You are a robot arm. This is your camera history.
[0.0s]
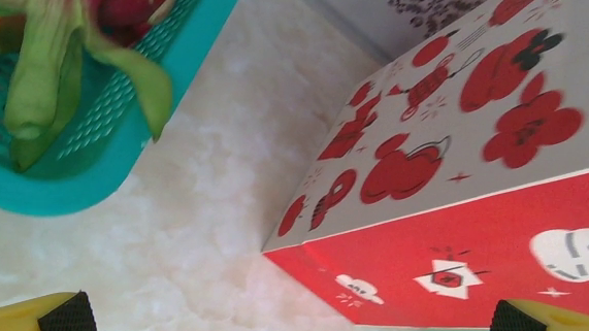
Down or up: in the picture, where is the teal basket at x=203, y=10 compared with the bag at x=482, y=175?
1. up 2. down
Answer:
1. up
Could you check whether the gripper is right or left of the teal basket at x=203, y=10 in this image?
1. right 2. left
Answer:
1. right
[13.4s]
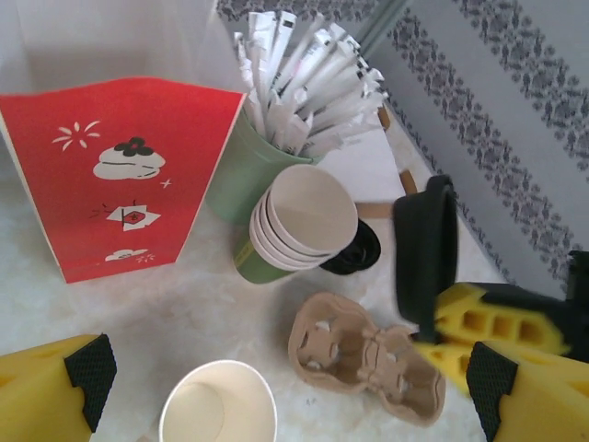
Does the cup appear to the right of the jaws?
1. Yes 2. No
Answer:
2. No
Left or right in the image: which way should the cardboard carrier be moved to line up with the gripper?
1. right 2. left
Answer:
2. left
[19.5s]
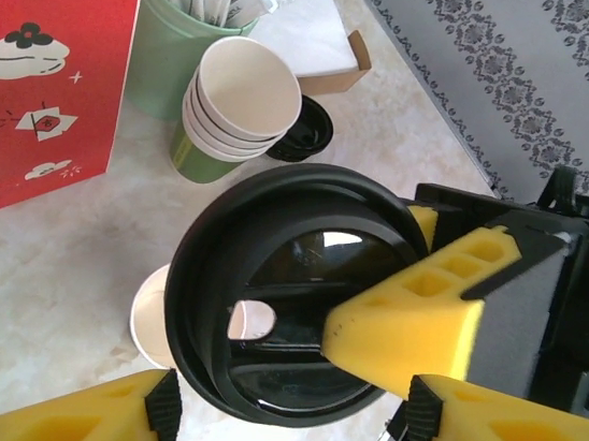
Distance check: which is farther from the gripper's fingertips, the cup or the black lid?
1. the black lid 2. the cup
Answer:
2. the cup
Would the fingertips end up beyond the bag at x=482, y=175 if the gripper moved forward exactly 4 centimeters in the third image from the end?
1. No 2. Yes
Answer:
1. No
